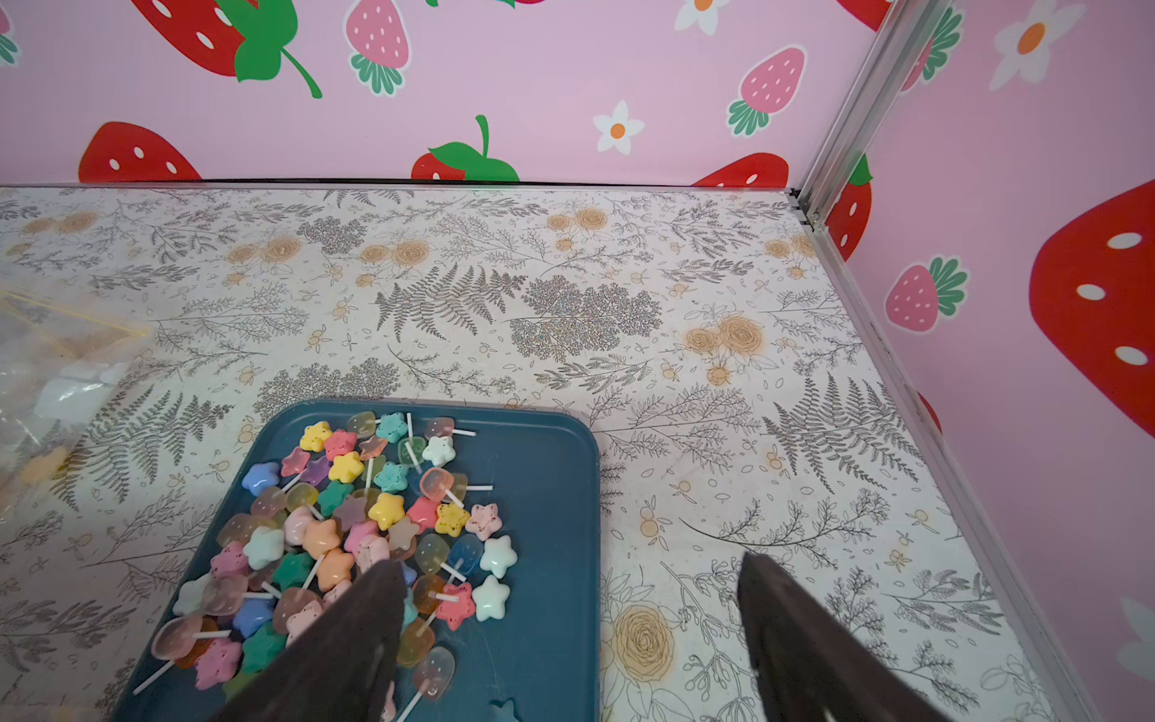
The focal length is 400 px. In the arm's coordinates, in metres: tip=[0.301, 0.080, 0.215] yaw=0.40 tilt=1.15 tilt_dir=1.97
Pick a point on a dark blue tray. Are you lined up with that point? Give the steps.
Dark blue tray: pixel (527, 657)
Spot straight below the gripper: (568, 660)
Error right in the image ≈ -0.026 m
Error up in the image ≈ 0.001 m
Image right, in the arm's axes = (cos(yaw), sin(yaw)) = (cos(0.40), sin(0.40)) = (0.921, 0.389)
Image up, in the arm's axes = (-sin(yaw), cos(yaw)) = (-0.389, 0.921)
Move = error right × image right + error up × image up = -0.026 × (0.921, 0.389) + 0.001 × (-0.389, 0.921) = (-0.024, -0.009) m
New position = tip + move = (0.301, 0.080) + (-0.024, -0.009) = (0.277, 0.071) m
Length of the move = √((-0.024)² + (-0.009)²) = 0.026 m
Lined up (within 0.02 m)? 0.026 ≥ 0.02, so no
